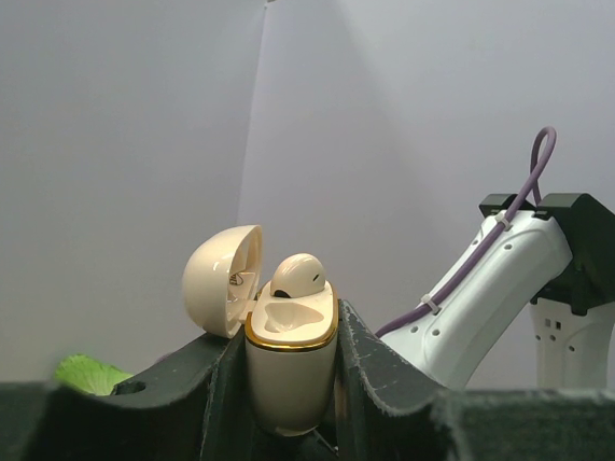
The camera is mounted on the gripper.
### Need to know the nearer one: the point at (240, 77) or the point at (532, 229). Answer in a sentence.
For the point at (240, 77) versus the point at (532, 229), closer to the camera is the point at (532, 229).

### Need to know the nearer one: the point at (550, 106) or the point at (122, 311). Answer in a sentence.
For the point at (550, 106) versus the point at (122, 311), closer to the camera is the point at (550, 106).

### Need to know the nearer one: the point at (603, 139) or the point at (278, 363). Answer in a sentence.
For the point at (603, 139) versus the point at (278, 363), closer to the camera is the point at (278, 363).

